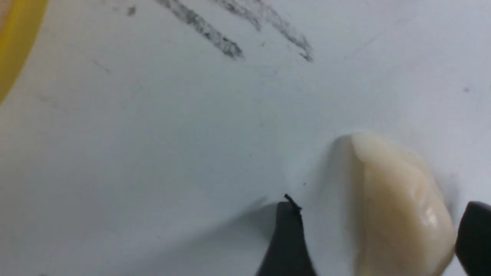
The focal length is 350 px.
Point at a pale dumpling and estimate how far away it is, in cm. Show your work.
Position in the image: (408, 240)
Edges: (363, 206), (444, 201)
Span in the image = sqrt((444 - 363)^2 + (206 - 201)^2) = 81 px
True span ≈ 2.5 cm
Depth = focal length * true span / span in the image = 350 * 2.5 / 81 = 10.8 cm
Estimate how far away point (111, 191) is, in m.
0.113
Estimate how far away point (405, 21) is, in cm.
10.9
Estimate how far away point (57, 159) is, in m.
0.109
